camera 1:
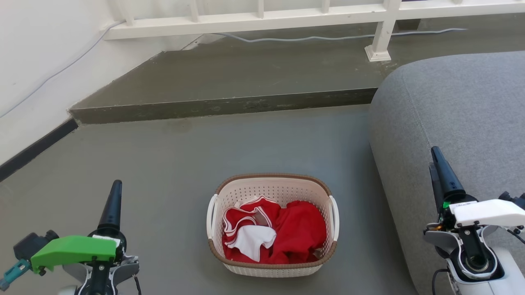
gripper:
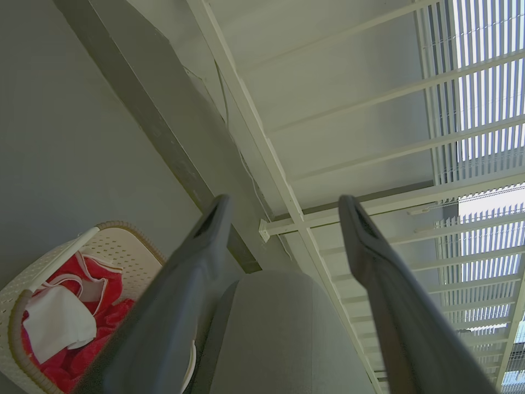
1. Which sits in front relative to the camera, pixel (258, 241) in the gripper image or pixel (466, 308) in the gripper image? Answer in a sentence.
Comparing pixel (258, 241) in the gripper image with pixel (466, 308) in the gripper image, the nearer to the camera is pixel (258, 241) in the gripper image.
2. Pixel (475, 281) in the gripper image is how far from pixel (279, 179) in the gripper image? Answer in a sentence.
Taking depth into account, pixel (279, 179) in the gripper image and pixel (475, 281) in the gripper image are 102.4 centimeters apart.
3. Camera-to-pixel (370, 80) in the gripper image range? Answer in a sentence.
The camera sees pixel (370, 80) in the gripper image at a depth of 85.6 centimeters.
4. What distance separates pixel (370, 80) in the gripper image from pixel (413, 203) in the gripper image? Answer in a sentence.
As the crow flies, pixel (370, 80) in the gripper image to pixel (413, 203) in the gripper image is 44.0 centimeters.
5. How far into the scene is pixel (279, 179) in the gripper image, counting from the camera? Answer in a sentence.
The depth of pixel (279, 179) in the gripper image is 88.8 centimeters.
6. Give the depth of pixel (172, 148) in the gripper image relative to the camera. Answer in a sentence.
Looking through the camera, pixel (172, 148) in the gripper image is about 71.6 centimeters away.
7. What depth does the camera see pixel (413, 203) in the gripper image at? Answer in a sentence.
Looking through the camera, pixel (413, 203) in the gripper image is about 89.4 centimeters away.
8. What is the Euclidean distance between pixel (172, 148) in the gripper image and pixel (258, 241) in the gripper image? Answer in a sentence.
As the crow flies, pixel (172, 148) in the gripper image to pixel (258, 241) in the gripper image is 47.7 centimeters.
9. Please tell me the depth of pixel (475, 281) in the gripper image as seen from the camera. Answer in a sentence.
The range from the camera to pixel (475, 281) in the gripper image is 113.1 centimeters.
